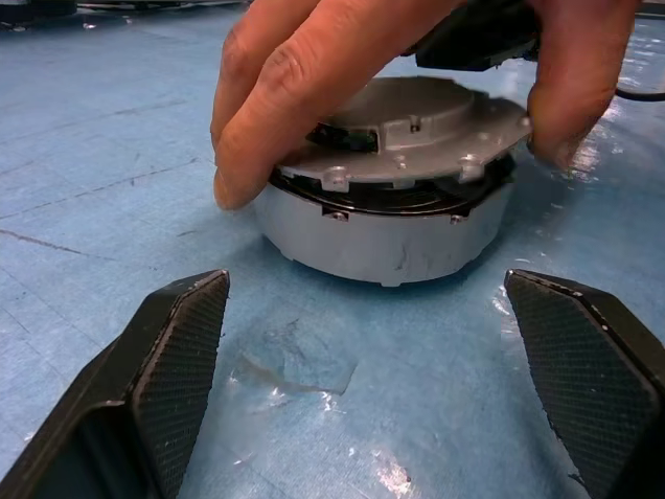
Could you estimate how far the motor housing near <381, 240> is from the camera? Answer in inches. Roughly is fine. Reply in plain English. Around 5 inches.
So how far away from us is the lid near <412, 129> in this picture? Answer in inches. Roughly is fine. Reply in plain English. 5 inches from the camera.
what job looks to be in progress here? Fitting or removing a motor cover by hand
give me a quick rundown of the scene A person's hand is holding a grey metal cover, tilted on top of a round silver housing that looks like part of a motor. It sits on a scuffed, shiny blue surface. Two black textured gripper fingers reach in from the lower left and right.
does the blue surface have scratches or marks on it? Yes, it has several scratches and scuff marks.
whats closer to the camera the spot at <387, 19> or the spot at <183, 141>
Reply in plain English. That would be the spot at <387, 19>.
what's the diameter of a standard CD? 120 mm
